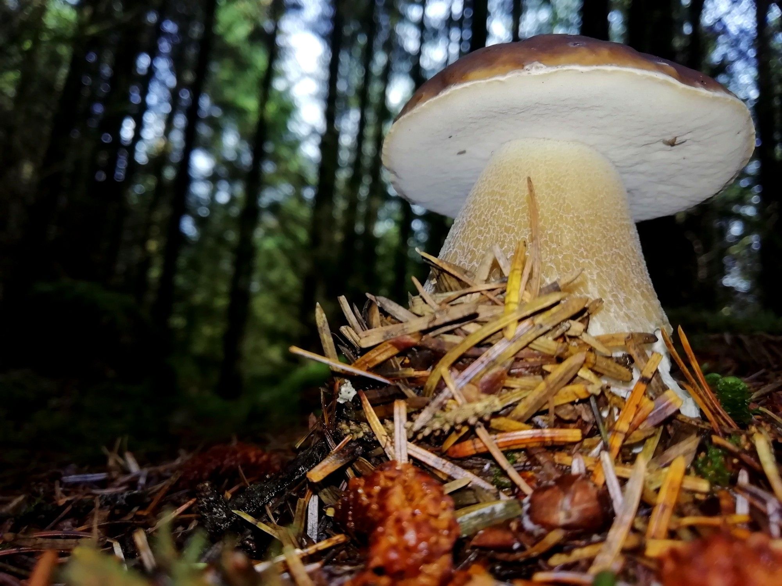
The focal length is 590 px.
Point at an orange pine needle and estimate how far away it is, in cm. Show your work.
Pixel: (666, 500)
Opposite edges: (653, 538), (682, 456)
Size in the image = √((682 − 653)² + (538 − 456)²) = 87 px
True size ≈ 1.4 cm
Distance = focal length × true size / size in the image = 590 × 1.4 / 87 = 9.5 cm
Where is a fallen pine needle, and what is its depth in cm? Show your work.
Pixel: (621, 520)
Opposite edges: (593, 574), (645, 460)
Size in the image = √((645 − 593)² + (574 − 460)²) = 125 px
True size ≈ 1.9 cm
Distance = focal length × true size / size in the image = 590 × 1.9 / 125 = 9.0 cm
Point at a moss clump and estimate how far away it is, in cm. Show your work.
Pixel: (732, 396)
Opposite edges: (714, 373), (750, 422)
Size in the image = √((750 − 714)² + (422 − 373)²) = 61 px
True size ≈ 1.4 cm
Distance = focal length × true size / size in the image = 590 × 1.4 / 61 = 13.5 cm
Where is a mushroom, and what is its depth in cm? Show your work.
Pixel: (570, 159)
Opposite edges: (388, 134), (729, 181)
Size in the image = √((729 − 388)² + (181 − 134)²) = 344 px
True size ≈ 9.2 cm
Distance = focal length × true size / size in the image = 590 × 9.2 / 344 = 15.8 cm
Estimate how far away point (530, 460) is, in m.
0.113
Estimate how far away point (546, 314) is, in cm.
12.6
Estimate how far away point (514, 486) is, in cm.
11.0
